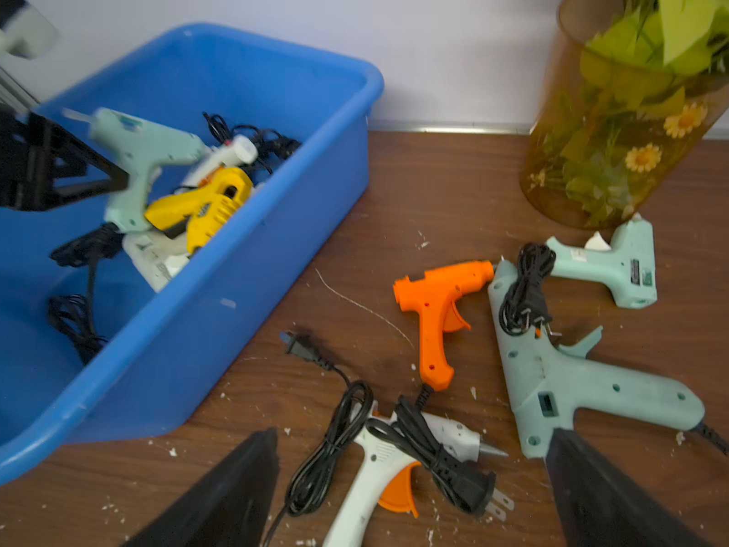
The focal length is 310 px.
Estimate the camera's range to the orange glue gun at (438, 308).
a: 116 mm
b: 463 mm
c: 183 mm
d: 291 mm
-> d
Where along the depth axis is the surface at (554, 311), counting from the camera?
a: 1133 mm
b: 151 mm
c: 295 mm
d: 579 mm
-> c
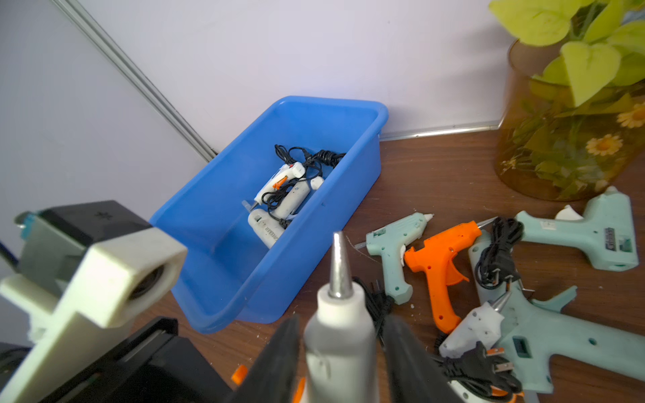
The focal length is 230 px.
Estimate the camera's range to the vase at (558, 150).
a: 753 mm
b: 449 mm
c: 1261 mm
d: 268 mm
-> d
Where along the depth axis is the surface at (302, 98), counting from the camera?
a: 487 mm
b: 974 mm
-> a
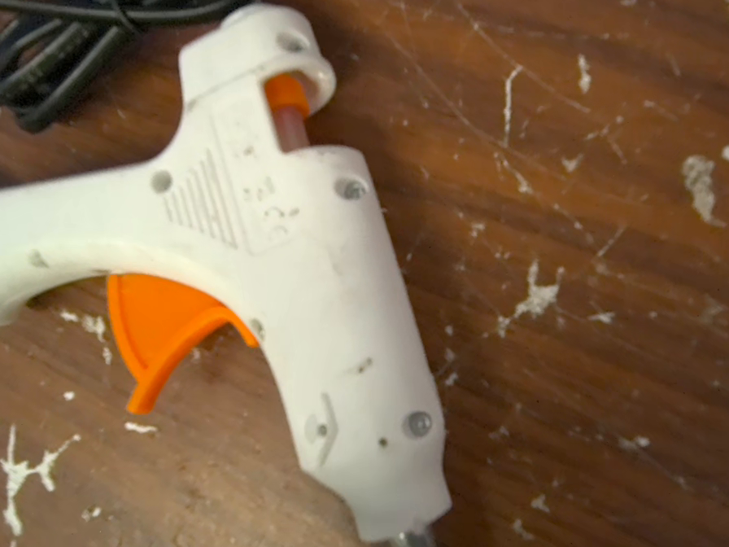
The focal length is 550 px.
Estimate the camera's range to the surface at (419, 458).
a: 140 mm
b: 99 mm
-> b
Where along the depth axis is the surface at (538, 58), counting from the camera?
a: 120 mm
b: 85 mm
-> a
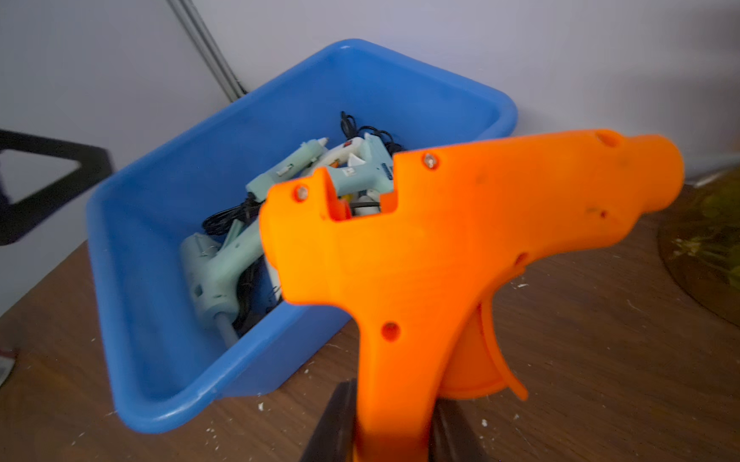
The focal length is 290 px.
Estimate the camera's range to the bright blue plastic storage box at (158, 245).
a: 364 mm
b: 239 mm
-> a
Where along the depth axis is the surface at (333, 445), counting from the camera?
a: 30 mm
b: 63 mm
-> b
